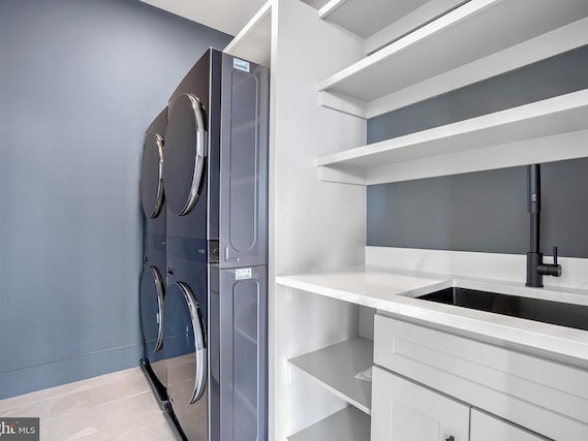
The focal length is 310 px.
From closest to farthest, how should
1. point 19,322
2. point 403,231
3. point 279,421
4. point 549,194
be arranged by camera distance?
point 549,194
point 279,421
point 403,231
point 19,322

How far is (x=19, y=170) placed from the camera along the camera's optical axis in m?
2.16

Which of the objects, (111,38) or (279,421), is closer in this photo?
(279,421)

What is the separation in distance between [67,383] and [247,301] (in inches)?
76.3

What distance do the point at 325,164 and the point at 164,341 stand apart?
4.45 ft

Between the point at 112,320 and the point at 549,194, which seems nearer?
the point at 549,194

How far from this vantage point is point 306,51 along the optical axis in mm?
1529

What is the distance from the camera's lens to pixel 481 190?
1.37 m

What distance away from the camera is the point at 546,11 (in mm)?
1037

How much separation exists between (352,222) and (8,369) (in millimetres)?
2532

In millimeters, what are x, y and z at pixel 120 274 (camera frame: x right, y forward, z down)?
(-1417, 2518, 439)

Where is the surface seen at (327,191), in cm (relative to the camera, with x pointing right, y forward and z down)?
(18, 163, -15)

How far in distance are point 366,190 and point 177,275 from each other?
3.85 ft

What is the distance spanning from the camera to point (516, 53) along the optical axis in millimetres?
1239

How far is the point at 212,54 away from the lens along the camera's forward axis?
1.26m

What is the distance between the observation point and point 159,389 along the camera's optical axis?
2.05 meters

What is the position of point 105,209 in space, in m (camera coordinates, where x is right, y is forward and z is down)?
(-1.50, 2.47, -0.09)

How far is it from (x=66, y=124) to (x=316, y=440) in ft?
8.74

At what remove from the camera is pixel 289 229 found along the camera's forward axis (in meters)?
1.46

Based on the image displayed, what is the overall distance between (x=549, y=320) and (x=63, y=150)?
9.95 ft

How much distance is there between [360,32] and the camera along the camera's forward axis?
5.80ft

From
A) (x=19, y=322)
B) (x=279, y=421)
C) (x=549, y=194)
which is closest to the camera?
(x=549, y=194)

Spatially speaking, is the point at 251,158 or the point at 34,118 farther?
the point at 34,118
